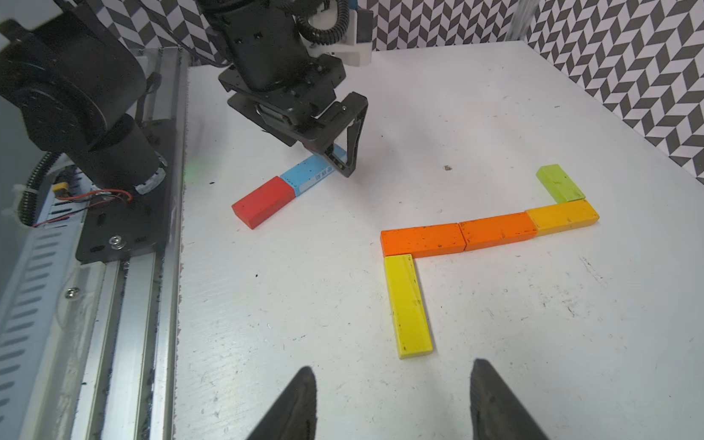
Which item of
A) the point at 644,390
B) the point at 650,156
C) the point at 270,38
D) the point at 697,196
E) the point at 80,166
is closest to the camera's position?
the point at 270,38

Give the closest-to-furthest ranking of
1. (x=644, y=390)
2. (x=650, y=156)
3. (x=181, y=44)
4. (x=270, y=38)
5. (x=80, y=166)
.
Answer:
(x=270, y=38)
(x=644, y=390)
(x=80, y=166)
(x=650, y=156)
(x=181, y=44)

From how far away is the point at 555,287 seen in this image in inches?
11.35

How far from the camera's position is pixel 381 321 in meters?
0.263

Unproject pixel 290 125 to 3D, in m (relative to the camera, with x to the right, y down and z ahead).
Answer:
(-0.048, -0.071, 0.231)

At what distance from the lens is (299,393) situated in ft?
0.268

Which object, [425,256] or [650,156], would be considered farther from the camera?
[650,156]

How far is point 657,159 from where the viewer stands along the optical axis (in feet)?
1.382

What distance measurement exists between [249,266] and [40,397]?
0.160 m

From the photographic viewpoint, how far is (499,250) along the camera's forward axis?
31.3cm

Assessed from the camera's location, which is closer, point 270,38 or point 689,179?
point 270,38

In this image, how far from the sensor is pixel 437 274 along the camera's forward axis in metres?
0.292

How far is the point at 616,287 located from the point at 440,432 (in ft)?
0.803

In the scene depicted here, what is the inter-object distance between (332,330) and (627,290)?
0.313m

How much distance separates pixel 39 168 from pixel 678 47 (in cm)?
82.0

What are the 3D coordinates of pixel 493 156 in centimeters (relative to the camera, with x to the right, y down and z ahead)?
(21.0, -8.8, 40.8)

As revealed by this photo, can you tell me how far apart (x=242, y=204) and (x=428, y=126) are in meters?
0.297

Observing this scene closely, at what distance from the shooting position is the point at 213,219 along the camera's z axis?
1.060ft

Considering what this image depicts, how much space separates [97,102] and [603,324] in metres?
0.487

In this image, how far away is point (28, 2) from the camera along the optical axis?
0.217m

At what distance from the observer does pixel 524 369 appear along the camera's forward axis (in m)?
0.241

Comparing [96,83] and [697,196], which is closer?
[96,83]

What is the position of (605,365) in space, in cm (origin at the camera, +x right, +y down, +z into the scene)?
(22.8, 12.2, 24.5)
